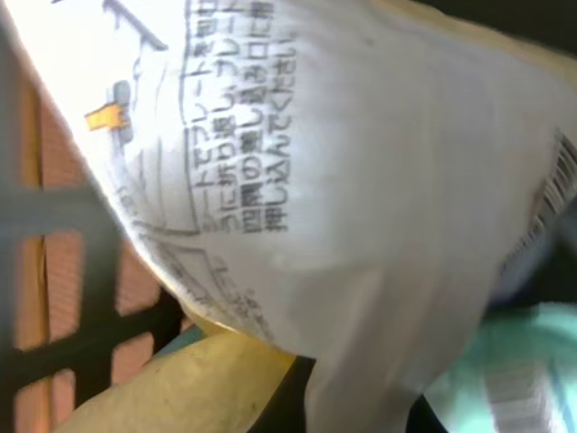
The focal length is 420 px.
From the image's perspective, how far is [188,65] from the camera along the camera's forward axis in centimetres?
9.5

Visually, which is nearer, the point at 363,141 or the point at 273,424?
the point at 273,424

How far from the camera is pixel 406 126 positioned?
3.66 inches

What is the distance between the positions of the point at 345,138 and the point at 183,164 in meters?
0.036

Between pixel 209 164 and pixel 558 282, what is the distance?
99 mm

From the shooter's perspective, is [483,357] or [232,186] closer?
[232,186]

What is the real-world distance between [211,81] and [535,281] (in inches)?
4.00

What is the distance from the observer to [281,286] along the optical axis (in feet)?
0.304

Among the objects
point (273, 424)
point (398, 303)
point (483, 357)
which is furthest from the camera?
point (483, 357)

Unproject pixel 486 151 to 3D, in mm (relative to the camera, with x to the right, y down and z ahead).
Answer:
(47, -16, 95)

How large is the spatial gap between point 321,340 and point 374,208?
1.23 inches

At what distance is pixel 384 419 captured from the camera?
6.3 cm

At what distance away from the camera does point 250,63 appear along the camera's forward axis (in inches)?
3.67

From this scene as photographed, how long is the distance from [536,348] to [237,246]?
0.087 metres

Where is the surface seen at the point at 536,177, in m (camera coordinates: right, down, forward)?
(0.062, -0.010, 0.097)

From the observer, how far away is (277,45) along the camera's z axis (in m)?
0.094

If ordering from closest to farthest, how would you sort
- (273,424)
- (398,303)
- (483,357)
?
(273,424) < (398,303) < (483,357)

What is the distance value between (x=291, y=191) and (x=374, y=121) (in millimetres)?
24

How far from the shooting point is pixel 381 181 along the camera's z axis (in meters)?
0.092

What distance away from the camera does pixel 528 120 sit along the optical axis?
0.096m

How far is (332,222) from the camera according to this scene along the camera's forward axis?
0.298 feet

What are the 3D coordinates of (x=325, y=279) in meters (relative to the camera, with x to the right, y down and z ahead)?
(0.008, 0.014, 0.091)

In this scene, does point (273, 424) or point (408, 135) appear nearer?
point (273, 424)
